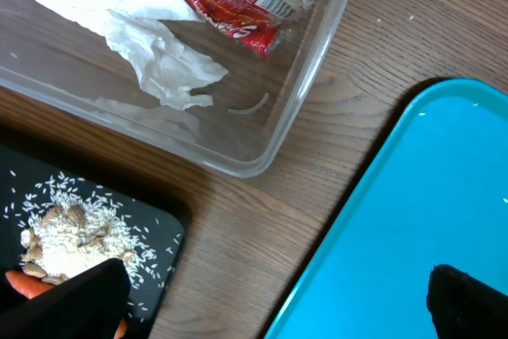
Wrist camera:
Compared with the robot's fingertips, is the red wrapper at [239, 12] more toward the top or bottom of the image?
top

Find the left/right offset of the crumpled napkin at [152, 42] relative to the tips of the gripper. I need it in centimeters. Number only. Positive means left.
9.0

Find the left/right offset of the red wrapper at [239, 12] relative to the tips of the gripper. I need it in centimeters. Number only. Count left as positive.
2.8

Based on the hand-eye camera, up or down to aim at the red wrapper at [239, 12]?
up

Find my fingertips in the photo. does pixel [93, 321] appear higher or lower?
lower

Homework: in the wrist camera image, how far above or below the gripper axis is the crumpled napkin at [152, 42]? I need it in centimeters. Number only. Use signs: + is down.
-5.1

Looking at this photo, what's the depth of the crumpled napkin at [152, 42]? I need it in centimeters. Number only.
22.4

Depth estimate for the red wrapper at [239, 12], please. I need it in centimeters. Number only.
22.3

